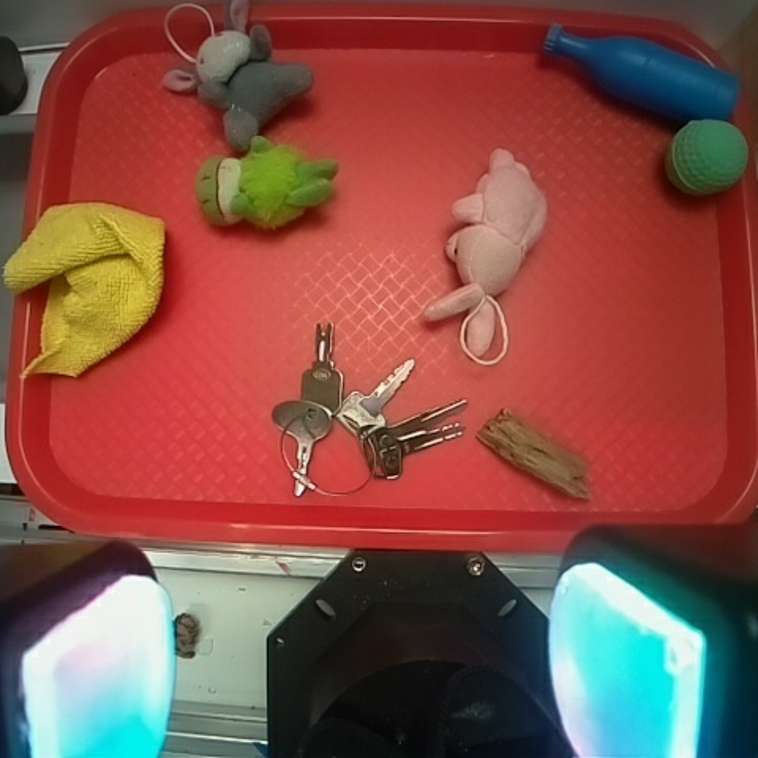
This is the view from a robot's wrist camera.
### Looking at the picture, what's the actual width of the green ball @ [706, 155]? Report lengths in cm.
4.1 cm.

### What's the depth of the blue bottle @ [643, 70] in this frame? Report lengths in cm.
27.4 cm.

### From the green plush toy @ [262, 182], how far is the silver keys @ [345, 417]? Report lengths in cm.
13.3 cm.

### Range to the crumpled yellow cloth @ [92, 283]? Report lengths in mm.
277 mm.

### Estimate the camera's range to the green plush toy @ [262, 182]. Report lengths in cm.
27.2 cm.

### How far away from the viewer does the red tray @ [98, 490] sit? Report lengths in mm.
295 mm.

